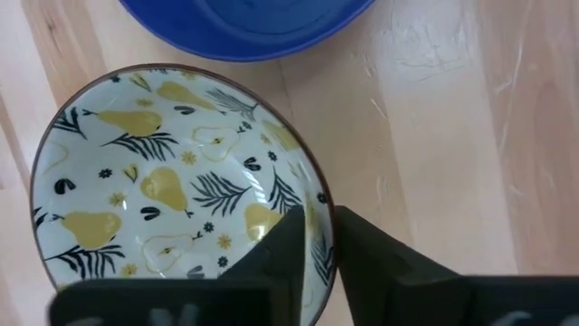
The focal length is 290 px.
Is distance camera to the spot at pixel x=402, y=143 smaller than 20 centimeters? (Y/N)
Y

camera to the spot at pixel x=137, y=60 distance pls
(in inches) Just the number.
6.0

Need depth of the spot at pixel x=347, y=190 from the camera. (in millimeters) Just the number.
143

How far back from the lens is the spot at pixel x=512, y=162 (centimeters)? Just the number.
12.8

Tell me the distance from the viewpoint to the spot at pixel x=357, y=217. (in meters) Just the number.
0.094

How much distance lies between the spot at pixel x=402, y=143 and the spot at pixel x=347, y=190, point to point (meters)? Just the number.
0.033

